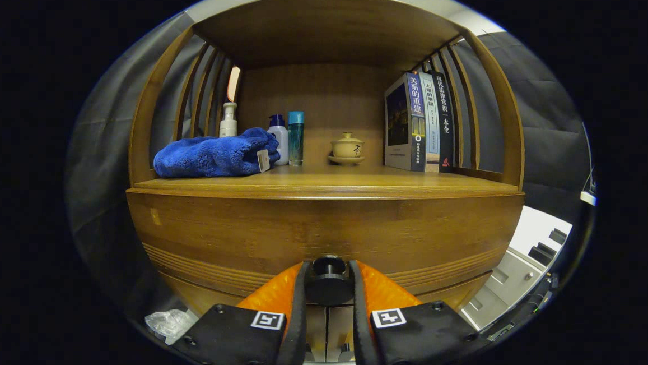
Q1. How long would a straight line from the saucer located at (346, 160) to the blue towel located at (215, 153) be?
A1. It's about 300 millimetres.

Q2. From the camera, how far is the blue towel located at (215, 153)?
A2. Around 191 millimetres.

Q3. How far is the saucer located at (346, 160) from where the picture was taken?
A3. 428 millimetres or so.

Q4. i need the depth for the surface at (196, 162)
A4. Looks like 190 millimetres.

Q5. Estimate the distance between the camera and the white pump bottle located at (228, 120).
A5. About 392 millimetres.

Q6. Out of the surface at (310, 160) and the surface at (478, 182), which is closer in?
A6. That would be the surface at (478, 182).

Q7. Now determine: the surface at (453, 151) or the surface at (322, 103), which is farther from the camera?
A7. Looks like the surface at (322, 103).

